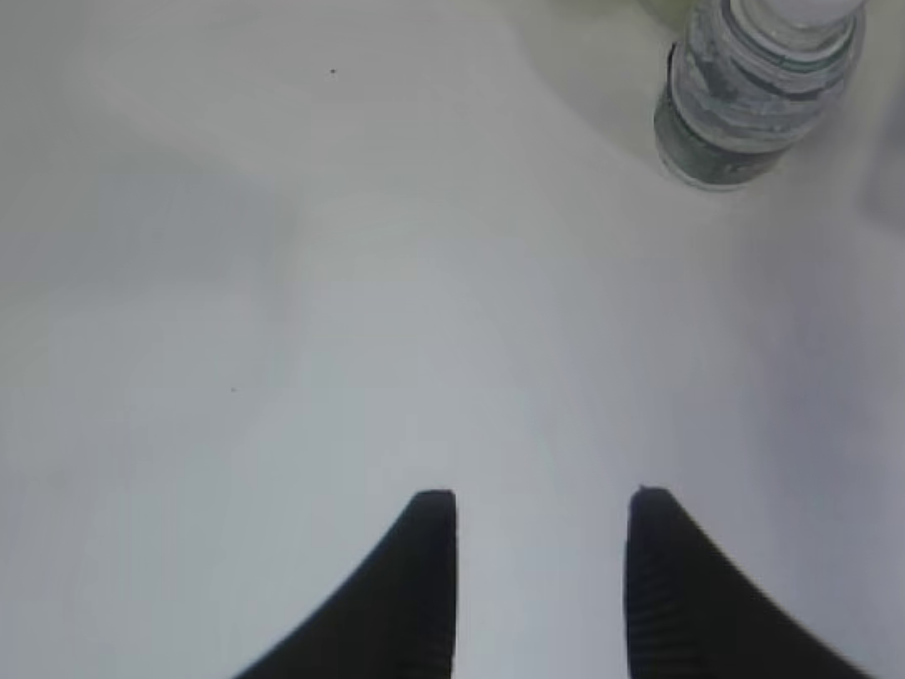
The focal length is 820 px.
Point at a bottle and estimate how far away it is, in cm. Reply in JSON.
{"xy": [762, 62], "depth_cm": 25.1}
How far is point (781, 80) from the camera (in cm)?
25.6
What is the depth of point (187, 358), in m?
0.406
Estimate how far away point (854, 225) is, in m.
0.381
